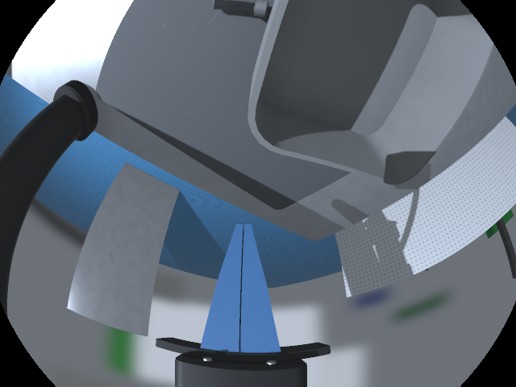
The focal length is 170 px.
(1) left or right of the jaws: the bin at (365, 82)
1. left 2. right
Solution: 2
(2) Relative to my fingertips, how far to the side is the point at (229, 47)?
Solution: left: 14 mm
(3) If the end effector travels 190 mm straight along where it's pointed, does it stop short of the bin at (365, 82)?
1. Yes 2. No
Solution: 2
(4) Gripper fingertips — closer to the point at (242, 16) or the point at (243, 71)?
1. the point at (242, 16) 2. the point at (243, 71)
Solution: 2
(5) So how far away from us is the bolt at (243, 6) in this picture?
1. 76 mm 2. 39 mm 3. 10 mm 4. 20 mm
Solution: 1
